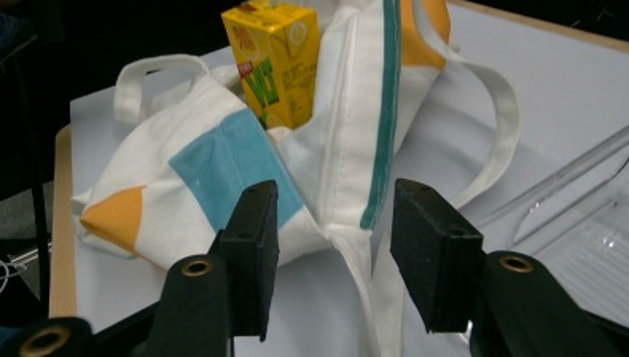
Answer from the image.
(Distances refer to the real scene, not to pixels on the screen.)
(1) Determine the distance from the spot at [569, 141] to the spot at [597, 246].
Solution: Around 97 mm.
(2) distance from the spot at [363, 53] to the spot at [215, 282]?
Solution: Looks like 159 mm.
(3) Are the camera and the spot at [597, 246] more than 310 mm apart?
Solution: no
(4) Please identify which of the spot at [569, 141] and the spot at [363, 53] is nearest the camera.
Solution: It's the spot at [363, 53].
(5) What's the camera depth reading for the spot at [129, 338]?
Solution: Looks like 63 mm.
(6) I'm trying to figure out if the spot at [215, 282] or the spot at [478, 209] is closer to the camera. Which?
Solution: The spot at [215, 282], I think.
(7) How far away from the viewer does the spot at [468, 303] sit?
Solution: Roughly 74 mm.
